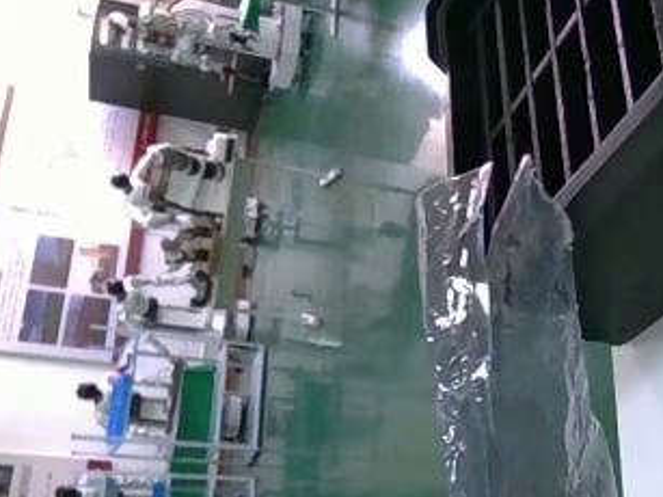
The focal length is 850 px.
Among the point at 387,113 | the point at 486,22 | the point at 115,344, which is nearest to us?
the point at 486,22

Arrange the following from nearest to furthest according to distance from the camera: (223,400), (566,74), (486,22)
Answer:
(566,74), (486,22), (223,400)

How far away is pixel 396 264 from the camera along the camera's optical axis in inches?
153.14

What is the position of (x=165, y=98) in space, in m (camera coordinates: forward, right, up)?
(7.611, -1.375, 1.248)

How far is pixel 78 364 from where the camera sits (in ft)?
23.483

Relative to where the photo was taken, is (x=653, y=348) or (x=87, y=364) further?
(x=87, y=364)

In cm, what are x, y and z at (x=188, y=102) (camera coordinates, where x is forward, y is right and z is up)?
(762.2, -118.2, 121.9)

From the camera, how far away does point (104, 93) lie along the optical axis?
7670mm

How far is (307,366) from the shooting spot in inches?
205.98

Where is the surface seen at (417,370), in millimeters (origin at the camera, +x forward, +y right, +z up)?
(3383, 347, -491)

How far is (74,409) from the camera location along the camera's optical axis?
23.035ft

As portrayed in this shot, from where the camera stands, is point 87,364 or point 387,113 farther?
point 87,364

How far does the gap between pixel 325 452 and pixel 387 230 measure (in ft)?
4.286

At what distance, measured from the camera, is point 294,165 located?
6.524 metres

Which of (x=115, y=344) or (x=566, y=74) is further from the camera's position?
(x=115, y=344)

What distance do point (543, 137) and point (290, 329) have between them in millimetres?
5329

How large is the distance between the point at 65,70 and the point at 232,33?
2.035m

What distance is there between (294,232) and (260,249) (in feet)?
4.199

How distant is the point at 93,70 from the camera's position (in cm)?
750.5

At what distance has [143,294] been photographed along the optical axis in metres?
6.882

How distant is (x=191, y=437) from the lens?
20.224ft

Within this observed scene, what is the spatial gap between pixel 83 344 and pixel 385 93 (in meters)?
3.863

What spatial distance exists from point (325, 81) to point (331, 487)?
2.966 m
